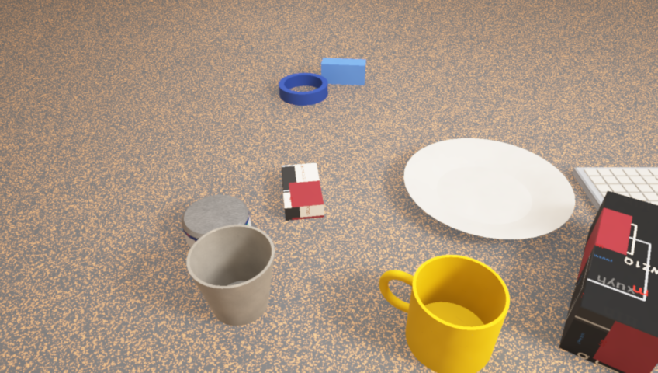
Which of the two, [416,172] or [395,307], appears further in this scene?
[416,172]

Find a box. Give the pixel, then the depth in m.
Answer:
(302, 192), 0.636 m

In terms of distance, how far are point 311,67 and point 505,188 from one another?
534mm

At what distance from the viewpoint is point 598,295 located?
43.6cm

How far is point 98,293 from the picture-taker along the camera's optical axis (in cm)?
53.0

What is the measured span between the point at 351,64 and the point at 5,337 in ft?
2.358

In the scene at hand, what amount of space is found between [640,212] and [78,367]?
63.1 centimetres

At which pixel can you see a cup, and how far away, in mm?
(232,266), 526 mm

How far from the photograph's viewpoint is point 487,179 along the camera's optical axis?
2.258 ft

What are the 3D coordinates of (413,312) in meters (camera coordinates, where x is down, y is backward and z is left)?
(0.120, -0.438, -0.081)

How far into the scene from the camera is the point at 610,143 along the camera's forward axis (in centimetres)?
77.0

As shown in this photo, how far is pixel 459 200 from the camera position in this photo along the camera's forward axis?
64.9 cm

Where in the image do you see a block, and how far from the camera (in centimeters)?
(344, 71), 93.8 centimeters

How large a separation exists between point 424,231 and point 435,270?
0.134 m

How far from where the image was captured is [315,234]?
60.4 cm

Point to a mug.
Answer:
(455, 303)

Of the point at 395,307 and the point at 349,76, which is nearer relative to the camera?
the point at 395,307

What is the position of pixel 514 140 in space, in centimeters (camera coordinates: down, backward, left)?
(-7.8, -78.0, -31.4)

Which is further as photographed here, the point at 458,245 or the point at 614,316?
the point at 458,245

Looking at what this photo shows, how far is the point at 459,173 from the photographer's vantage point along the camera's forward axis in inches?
27.55

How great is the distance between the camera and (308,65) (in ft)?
3.397
